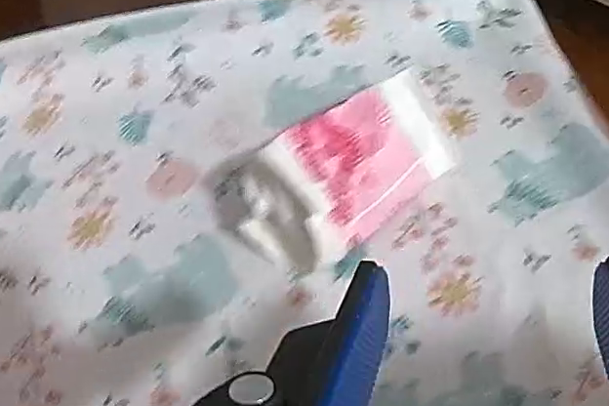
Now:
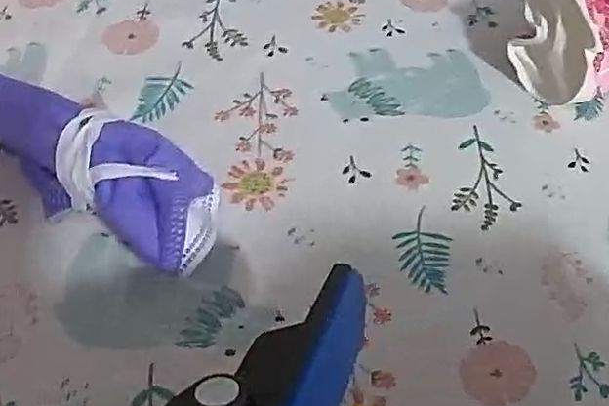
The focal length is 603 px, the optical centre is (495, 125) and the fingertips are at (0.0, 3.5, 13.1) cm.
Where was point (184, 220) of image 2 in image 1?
out of view
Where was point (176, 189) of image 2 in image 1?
out of view
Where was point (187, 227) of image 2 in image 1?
out of view
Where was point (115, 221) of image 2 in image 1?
out of view
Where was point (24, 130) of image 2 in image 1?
out of view
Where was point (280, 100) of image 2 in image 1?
[46, 339]
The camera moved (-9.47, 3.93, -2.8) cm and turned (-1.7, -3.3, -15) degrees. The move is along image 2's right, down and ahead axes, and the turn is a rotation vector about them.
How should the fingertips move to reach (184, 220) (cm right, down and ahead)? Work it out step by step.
In image 1: out of view, so can't triangulate
Depth by eye ≈ 14.0 cm
Right of the camera ≈ -8.0 cm
Down from the camera ≈ 2.5 cm
Offset = (right, down, depth) - fingertips = (-8.0, 2.5, 14.0) - (0.0, 3.5, 13.1) = (-8.0, -1.0, 0.9) cm
Would the fingertips close on that exact spot? no
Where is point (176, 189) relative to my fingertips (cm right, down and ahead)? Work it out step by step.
In image 1: out of view, so can't triangulate
Depth by eye ≈ 14.6 cm
Right of the camera ≈ -8.6 cm
Down from the camera ≈ 1.7 cm
Offset = (right, down, depth) - fingertips = (-8.6, 1.7, 14.6) - (0.0, 3.5, 13.1) = (-8.6, -1.8, 1.5) cm
Would the fingertips close on that exact spot? no
